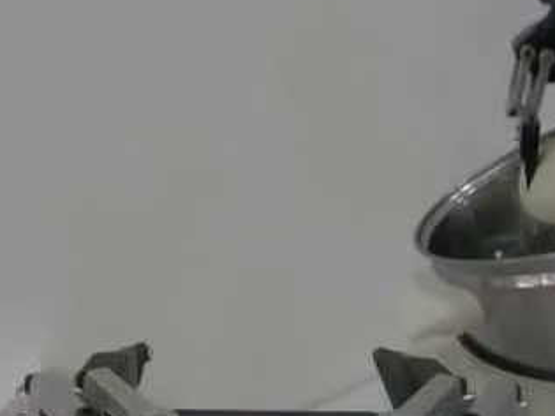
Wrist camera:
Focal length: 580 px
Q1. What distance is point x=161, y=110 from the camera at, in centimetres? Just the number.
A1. 68.9

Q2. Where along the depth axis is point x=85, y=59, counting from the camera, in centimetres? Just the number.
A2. 68.5

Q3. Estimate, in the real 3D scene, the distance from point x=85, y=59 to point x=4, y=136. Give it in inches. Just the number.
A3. 5.6

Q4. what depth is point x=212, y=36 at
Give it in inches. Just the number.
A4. 26.5

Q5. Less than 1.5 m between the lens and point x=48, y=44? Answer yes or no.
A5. Yes.

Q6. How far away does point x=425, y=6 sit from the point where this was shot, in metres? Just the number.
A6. 0.654

